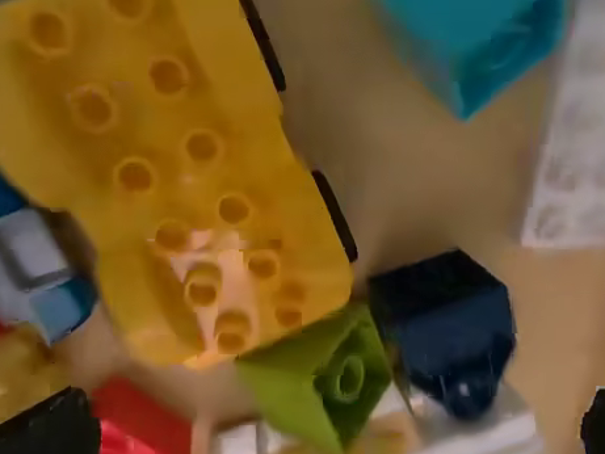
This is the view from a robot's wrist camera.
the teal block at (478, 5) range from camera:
119 mm
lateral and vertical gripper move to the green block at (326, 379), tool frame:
3 mm left, then 30 mm down
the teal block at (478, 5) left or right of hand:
Right
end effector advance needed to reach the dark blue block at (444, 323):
45 mm
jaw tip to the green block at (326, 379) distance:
53 mm
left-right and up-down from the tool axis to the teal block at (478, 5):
33 mm right, then 68 mm up
